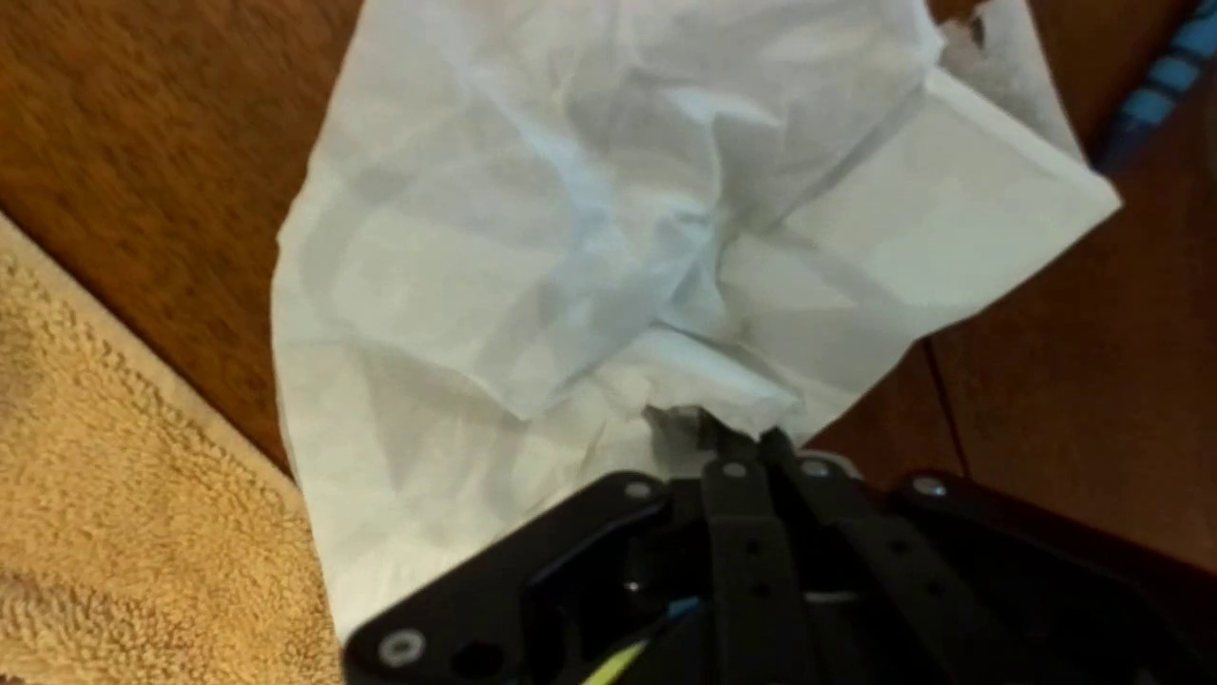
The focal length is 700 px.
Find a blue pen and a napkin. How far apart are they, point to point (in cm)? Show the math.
Blue pen: pixel (1155, 90), depth ≈ 13.9 cm
Napkin: pixel (589, 239), depth ≈ 13.1 cm
Offset across the image ≈ 11.7 cm
Depth offset = 13.9 − 13.1 = 0.8 cm
Distance = √(offset across the image² + depth offset²) = √(11.7² + 0.8²) = 11.7 cm
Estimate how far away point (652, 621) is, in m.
0.120
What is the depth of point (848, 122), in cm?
12.9
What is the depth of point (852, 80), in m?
0.126
